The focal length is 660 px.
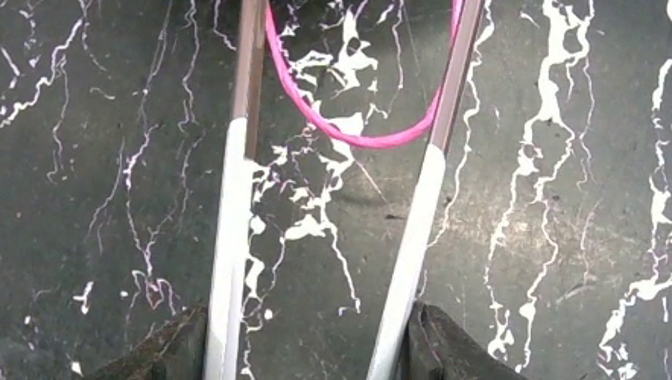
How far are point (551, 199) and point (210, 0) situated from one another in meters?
0.195

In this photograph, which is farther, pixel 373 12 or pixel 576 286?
pixel 373 12

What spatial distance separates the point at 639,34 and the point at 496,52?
0.069 m

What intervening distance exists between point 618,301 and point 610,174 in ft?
0.199

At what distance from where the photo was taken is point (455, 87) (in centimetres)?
17.3

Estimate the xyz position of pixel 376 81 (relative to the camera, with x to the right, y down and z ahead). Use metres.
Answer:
(0.020, -0.053, 0.328)

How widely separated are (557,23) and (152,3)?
202 millimetres

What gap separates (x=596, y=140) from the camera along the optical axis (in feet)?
1.037

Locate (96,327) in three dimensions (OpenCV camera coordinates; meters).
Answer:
(-0.117, 0.068, 0.319)

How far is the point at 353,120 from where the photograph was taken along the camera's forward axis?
12.84 inches

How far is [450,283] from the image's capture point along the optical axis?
310mm

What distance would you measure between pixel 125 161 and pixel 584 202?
225 millimetres

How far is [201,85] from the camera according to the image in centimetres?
33.5

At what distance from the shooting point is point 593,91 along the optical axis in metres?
0.320

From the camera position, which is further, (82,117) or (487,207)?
(82,117)

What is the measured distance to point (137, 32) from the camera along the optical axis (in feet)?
1.120

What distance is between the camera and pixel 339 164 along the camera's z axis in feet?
1.060

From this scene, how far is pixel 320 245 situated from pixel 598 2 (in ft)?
0.590

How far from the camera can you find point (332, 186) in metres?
0.322

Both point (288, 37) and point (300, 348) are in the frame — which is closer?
point (300, 348)

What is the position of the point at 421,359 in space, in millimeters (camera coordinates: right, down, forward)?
(15, 29, 110)
